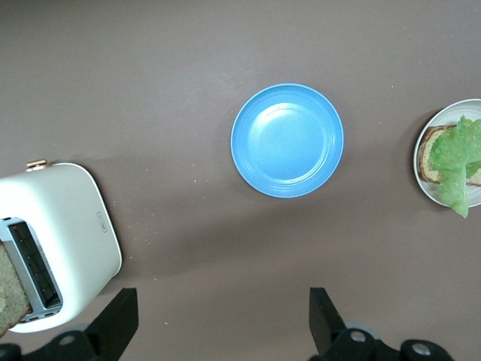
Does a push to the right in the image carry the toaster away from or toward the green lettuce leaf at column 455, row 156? toward
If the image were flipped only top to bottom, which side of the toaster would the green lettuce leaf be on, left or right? right
